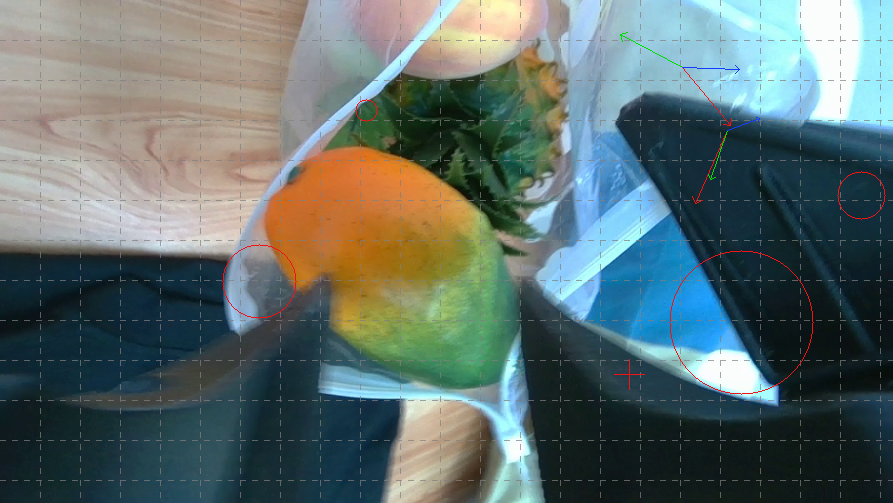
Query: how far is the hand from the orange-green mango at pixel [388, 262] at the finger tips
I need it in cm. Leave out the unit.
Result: 1.5
